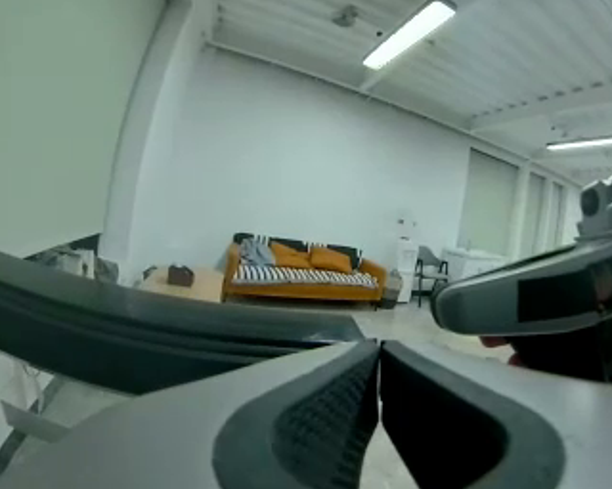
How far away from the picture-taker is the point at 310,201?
3705mm

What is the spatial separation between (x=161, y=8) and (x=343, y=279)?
3.23m

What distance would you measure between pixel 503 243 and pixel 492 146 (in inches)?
76.32

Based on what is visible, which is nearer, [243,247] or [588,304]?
[588,304]

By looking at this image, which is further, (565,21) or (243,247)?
(243,247)

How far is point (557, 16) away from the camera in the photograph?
126.5cm

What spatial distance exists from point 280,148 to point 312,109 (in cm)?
67.5

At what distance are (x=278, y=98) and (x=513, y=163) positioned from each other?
14.859ft

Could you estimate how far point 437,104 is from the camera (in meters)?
3.74

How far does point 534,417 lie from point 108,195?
2.70 m

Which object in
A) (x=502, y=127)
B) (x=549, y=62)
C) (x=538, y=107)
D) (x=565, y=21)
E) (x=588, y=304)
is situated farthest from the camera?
(x=502, y=127)

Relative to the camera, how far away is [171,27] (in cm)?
203.1

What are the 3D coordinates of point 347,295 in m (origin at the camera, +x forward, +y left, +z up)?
(3.369, -0.465, -0.598)

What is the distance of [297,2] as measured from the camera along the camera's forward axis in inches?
86.63

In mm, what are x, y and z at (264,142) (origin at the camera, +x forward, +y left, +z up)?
(3440, 534, 1231)

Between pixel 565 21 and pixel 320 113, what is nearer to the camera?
pixel 565 21

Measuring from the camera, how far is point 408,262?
147.49 inches

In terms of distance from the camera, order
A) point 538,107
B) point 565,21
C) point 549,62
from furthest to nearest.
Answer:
point 538,107 → point 549,62 → point 565,21

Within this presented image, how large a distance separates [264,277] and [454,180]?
3.41m

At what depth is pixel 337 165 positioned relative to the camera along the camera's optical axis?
12.192ft

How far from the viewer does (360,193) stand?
3861 millimetres

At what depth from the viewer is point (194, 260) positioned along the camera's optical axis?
11.320 feet

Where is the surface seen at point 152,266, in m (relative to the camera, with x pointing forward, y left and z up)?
(3.049, 1.628, -0.258)
